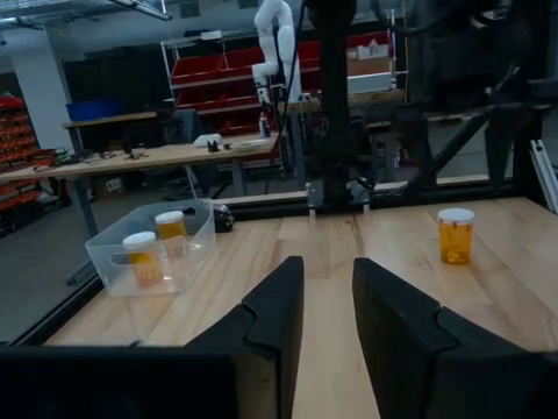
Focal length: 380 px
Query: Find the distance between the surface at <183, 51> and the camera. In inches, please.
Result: 167.0
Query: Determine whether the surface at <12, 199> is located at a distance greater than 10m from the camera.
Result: No.
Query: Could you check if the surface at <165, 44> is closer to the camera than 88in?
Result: No.
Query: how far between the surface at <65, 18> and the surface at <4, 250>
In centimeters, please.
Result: 310.8
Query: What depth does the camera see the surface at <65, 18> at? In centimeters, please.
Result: 495.8
